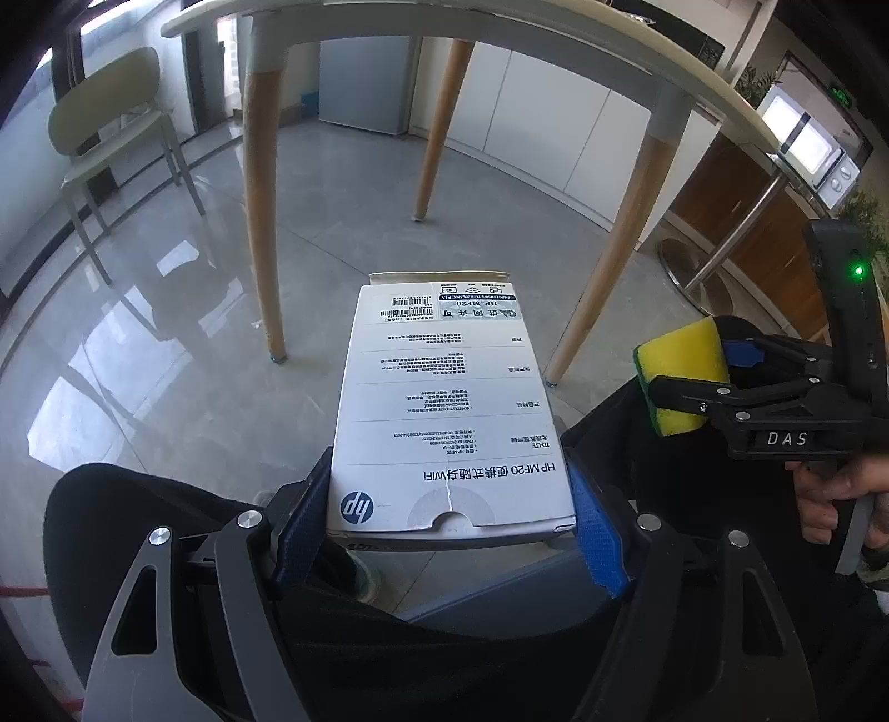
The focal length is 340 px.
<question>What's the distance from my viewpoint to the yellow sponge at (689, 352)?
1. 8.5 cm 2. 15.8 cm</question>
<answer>2.</answer>
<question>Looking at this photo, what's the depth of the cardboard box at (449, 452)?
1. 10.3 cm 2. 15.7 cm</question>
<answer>1.</answer>
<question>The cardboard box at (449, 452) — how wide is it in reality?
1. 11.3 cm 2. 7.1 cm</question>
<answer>2.</answer>
